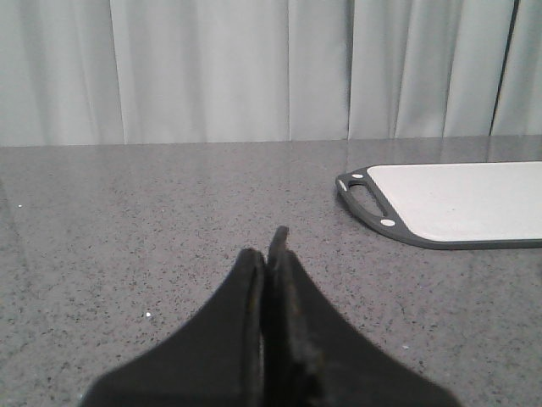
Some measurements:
- Which of pixel (x=127, y=36) and pixel (x=8, y=303) is the camera farther from?
- Pixel (x=127, y=36).
- Let me know whether pixel (x=414, y=153) is farther from the camera than 50cm.
- Yes.
- Tell me the distance from the camera to pixel (x=132, y=14). A rough figure will do.
- Roughly 71cm.
- which one closer to camera, pixel (x=114, y=241) or pixel (x=61, y=326)?
- Pixel (x=61, y=326).
- Camera-to-pixel (x=517, y=312) range? A rough figure will do.
- Roughly 32cm.
